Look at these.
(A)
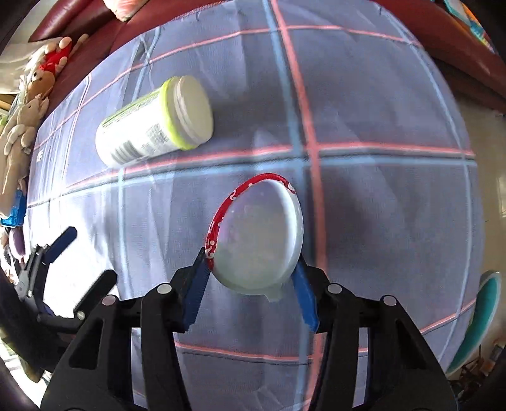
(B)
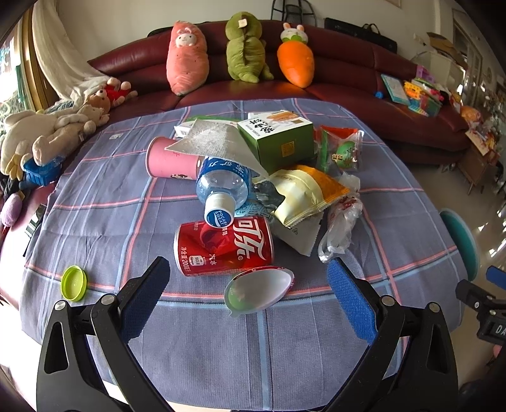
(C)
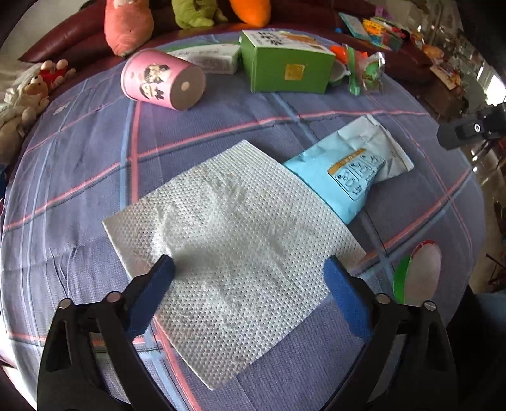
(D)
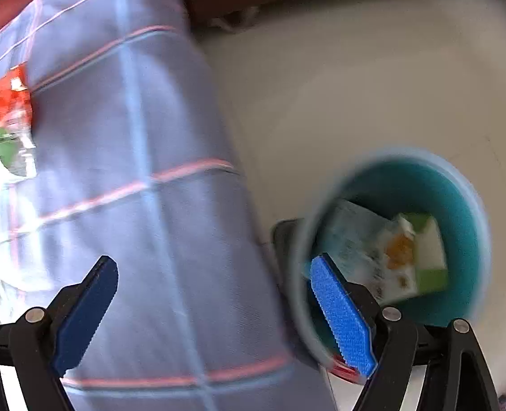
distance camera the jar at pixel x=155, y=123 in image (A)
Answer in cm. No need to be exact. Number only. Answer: 10
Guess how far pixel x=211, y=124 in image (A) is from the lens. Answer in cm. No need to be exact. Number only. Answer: 14
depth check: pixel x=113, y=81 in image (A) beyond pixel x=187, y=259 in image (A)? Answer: Yes
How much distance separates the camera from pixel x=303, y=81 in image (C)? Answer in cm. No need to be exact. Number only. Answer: 19
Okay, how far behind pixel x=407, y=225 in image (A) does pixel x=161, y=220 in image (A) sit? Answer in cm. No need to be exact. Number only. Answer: 4
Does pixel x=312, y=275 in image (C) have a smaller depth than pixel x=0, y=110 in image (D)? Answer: Yes
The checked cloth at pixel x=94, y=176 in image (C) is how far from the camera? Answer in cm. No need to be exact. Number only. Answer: 15
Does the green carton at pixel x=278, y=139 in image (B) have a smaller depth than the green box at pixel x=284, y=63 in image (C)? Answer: No
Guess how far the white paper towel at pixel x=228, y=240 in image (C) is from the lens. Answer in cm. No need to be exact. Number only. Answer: 12
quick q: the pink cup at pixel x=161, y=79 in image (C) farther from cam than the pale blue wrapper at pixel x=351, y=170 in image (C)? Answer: Yes
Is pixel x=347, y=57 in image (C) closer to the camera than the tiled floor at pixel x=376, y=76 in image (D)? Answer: Yes
